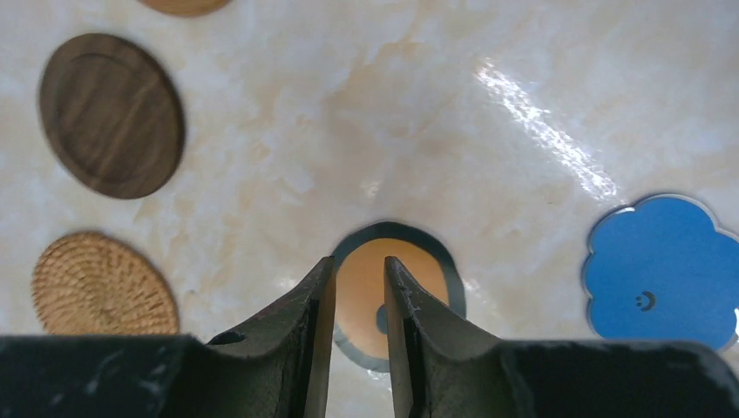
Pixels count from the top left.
> What's the distance between the gripper's fingertips and the black-and-yellow coaster @ <386, 239>?
1: 1.4cm
2: 0.7cm
3: 2.8cm
4: 5.6cm
4: 5.6cm
> how far to the bright blue scalloped coaster @ <661, 272> from the fingertips
1: 28.5cm
2: 7.7cm
3: 14.8cm
4: 54.9cm
3: 14.8cm
> To get my fingers lined up with the dark wooden coaster @ <111, 109>, which way and how far do I move sideways?
1: right: 13.9cm
2: left: 13.9cm
2: left: 13.9cm
> If we only count the gripper's forward direction, how far is the dark wooden coaster @ <111, 109> from the fingertips?
1: 4.8cm
2: 9.7cm
3: 39.0cm
4: 19.4cm
2: 9.7cm
